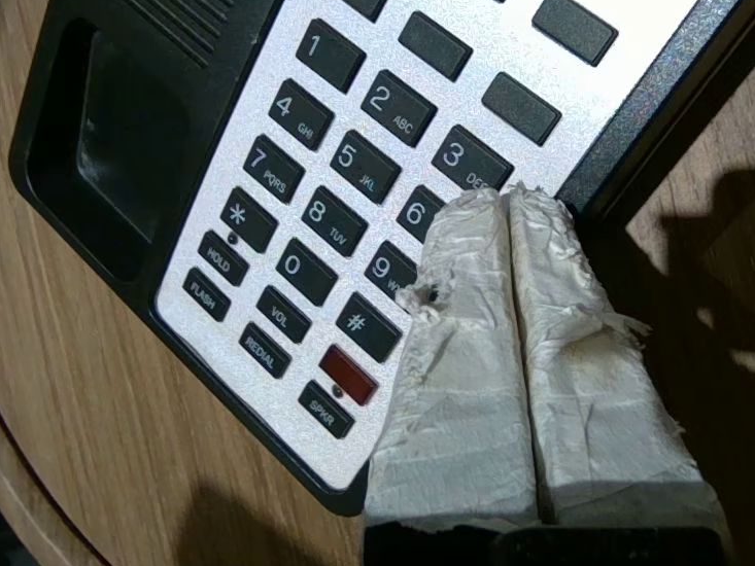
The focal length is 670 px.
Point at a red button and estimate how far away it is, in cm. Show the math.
Location: (341, 367)
Edges: (325, 354), (370, 397)
Size in the image = sqrt((370 - 325)**2 + (397 - 354)**2) = 62 px
Physical size ~ 1.6 cm
Depth = focal length * physical size / size in the image = 670 * 1.6 / 62 = 17.3 cm
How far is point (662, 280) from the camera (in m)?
0.164
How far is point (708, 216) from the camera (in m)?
0.158
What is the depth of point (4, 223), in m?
0.257
